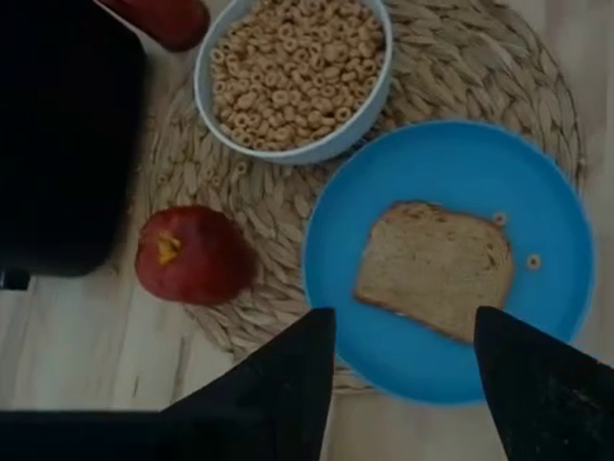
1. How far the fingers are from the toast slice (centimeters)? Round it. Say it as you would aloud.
Twenty-two centimetres
